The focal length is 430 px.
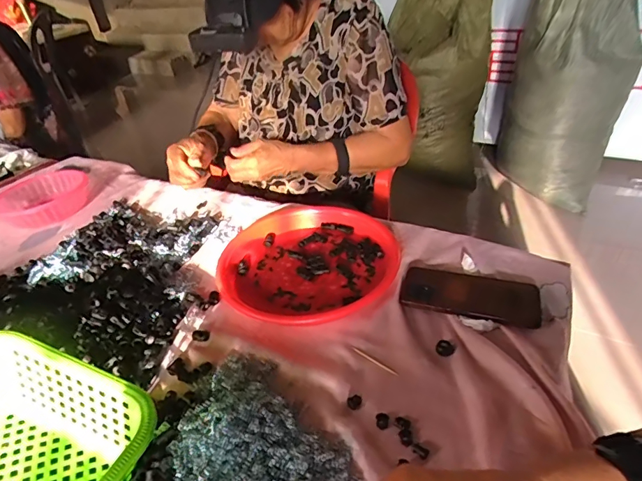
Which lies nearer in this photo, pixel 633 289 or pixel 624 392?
pixel 624 392

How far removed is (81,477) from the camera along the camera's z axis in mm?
391

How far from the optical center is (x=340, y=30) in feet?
2.530

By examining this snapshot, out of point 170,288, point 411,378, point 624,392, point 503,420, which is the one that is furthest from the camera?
point 624,392

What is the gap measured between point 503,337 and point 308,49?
61.8 centimetres

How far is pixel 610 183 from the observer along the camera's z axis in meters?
1.685

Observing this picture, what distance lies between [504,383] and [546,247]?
4.373 ft

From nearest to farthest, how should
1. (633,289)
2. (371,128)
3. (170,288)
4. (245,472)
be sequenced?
(245,472)
(170,288)
(371,128)
(633,289)

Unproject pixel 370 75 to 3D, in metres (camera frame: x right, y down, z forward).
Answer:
(0.090, -0.302, 0.789)

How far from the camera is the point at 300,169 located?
2.789ft

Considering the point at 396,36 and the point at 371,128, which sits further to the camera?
the point at 396,36

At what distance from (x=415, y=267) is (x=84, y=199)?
0.672 meters

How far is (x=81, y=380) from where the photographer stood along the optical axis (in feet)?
1.287

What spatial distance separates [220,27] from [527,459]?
660mm

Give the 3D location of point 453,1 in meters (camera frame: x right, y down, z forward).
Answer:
(0.555, -0.998, 1.802)

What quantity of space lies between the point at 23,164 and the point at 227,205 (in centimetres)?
66.7

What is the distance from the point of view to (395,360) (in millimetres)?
485

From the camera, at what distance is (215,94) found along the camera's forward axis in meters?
0.977

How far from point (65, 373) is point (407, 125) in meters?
0.680

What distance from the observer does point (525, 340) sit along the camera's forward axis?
48.1cm

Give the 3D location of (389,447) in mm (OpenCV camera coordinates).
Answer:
(64, 194, 405)

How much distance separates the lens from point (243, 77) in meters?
0.915
